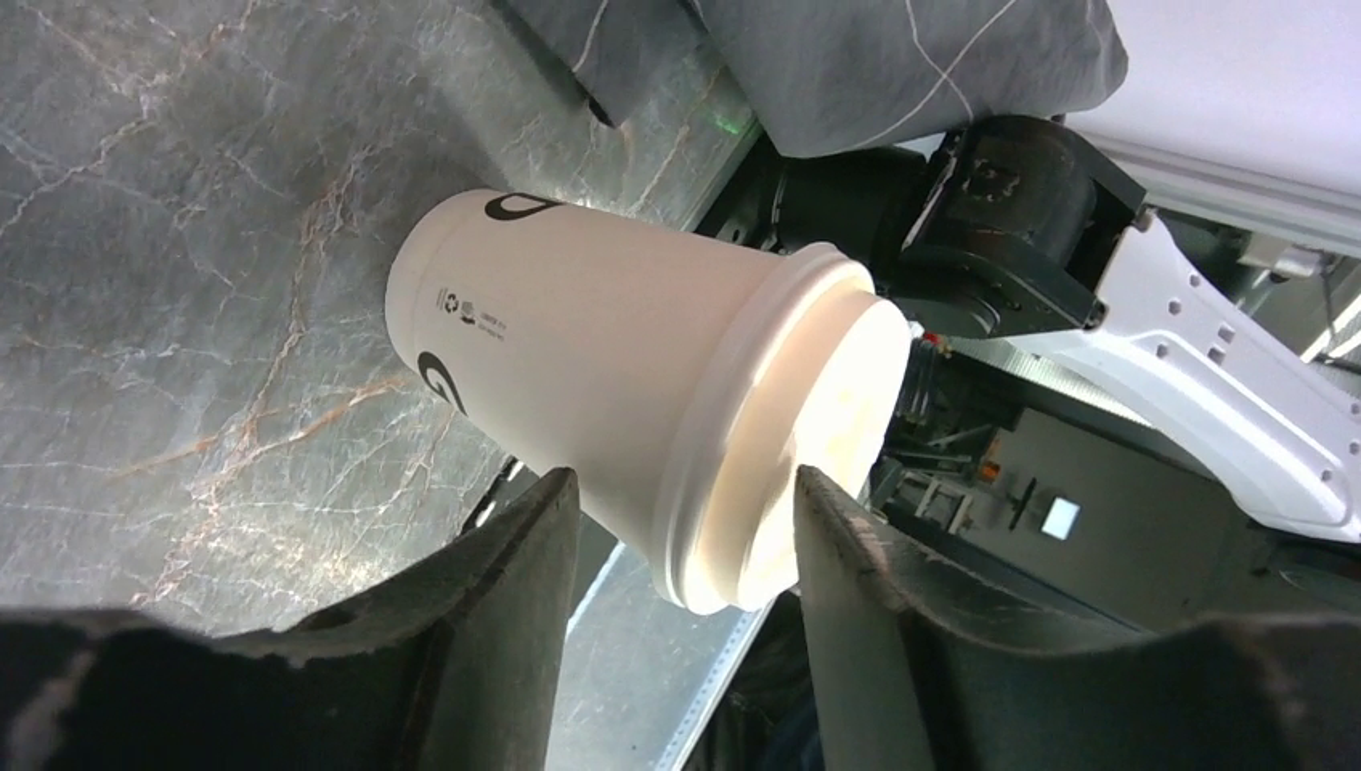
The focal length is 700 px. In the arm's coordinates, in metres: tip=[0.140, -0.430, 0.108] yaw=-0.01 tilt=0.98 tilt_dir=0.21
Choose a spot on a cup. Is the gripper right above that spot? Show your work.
Cup: pixel (678, 362)
Spot straight below the gripper: (435, 348)
Gap right in the image ≈ 0.004 m
Gap up in the image ≈ 0.027 m, ignoring height (the point only appears below the landing spot because of the viewpoint)
Image right, in the arm's axes = (cos(yaw), sin(yaw)) = (cos(-0.01), sin(-0.01)) = (1.000, -0.010)
Image up, in the arm's axes = (-sin(yaw), cos(yaw)) = (0.010, 1.000)
Move = gap right × image right + gap up × image up = 0.004 × (1.000, -0.010) + 0.027 × (0.010, 1.000) = (0.004, 0.027) m
Goal = tip + move = (0.140, -0.430) + (0.004, 0.027) = (0.144, -0.403) m
Length of the move = √(0.004² + 0.027²) = 0.027 m
Lined up (within 0.02 m)? 0.027 ≥ 0.02, so no
